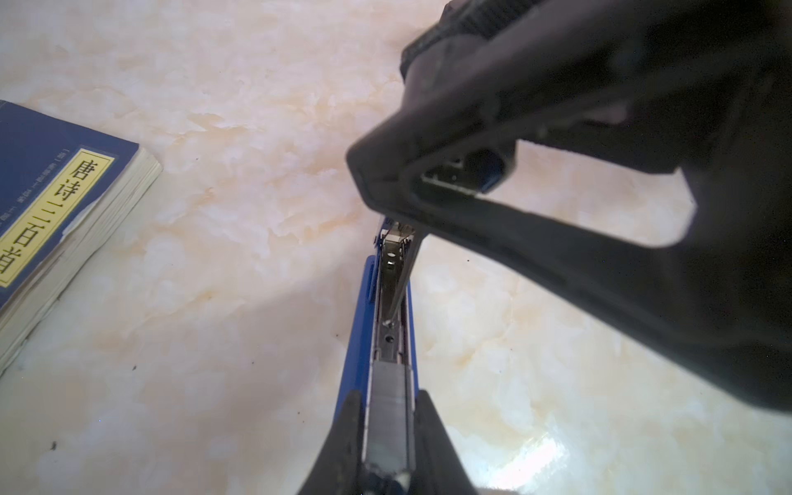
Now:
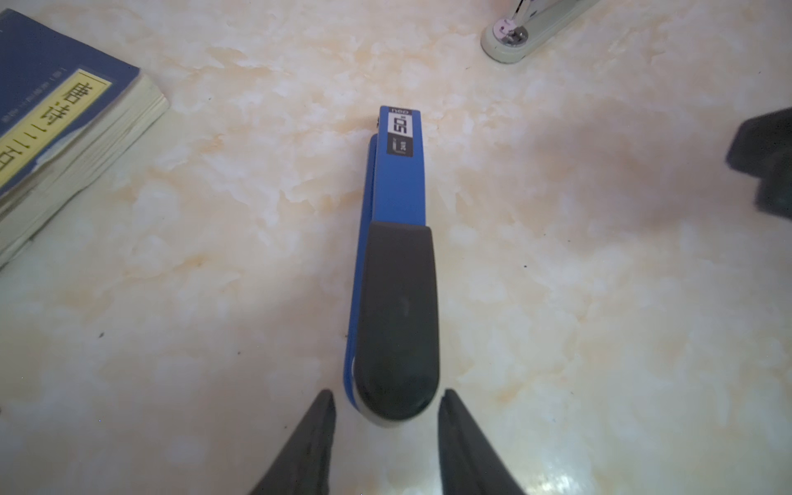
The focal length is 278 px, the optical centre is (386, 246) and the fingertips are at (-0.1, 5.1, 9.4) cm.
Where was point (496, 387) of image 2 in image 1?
[456, 354]
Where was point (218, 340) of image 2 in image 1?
[234, 355]
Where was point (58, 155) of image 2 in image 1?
[79, 225]
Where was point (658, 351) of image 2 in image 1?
[569, 309]
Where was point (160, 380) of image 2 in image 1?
[190, 396]
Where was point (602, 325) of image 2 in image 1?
[528, 296]
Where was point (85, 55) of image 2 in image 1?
[84, 136]
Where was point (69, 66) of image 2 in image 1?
[71, 147]
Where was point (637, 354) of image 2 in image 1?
[555, 314]
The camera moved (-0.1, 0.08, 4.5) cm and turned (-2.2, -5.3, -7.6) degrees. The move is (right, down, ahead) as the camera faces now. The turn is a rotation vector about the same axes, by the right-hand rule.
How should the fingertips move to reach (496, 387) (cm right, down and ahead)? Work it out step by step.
In image 1: (456, 354)
Lens distortion: small
Corrected for the turn = (456, 354) rotated by (2.2, 5.3, 7.6) degrees = (468, 355)
Disparity in y = 355 - 387 = -32 px
Pixels from centre = 355 - 246 = 109 px
Depth = (focal length * move down - pixels from centre * move ahead) / disparity = (278 * 0.08 - 109 * 4.5) / (-32) = (22.24 - 490.5) / (-32) = -468.26 / (-32) = 14.6 cm
Right of the camera ≈ 5.8 cm
Down from the camera ≈ 7.0 cm
Offset = (right, down, depth) - fingertips = (5.8, 7.0, 14.6) - (-0.1, 5.1, 9.4) = (5.9, 1.9, 5.2) cm
Between the fingers? no
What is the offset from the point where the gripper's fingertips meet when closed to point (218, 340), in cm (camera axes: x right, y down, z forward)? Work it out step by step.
In image 1: (234, 355)
Lens distortion: small
Corrected for the turn = (234, 355) rotated by (2.2, 5.3, 7.6) degrees = (256, 320)
Disparity in x = 256 - 218 = 38 px
Pixels from centre = 256 - 386 = -130 px
Depth = (focal length * move right - pixels from centre * move ahead) / disparity = (278 * (-0.1) - (-130) * 4.5) / 38 = (-27.8 - (-585)) / 38 = 557.2 / 38 = 14.7 cm
Right of the camera ≈ -8.9 cm
Down from the camera ≈ 4.7 cm
Offset = (right, down, depth) - fingertips = (-8.9, 4.7, 14.7) - (-0.1, 5.1, 9.4) = (-8.8, -0.4, 5.3) cm
Between the fingers? no
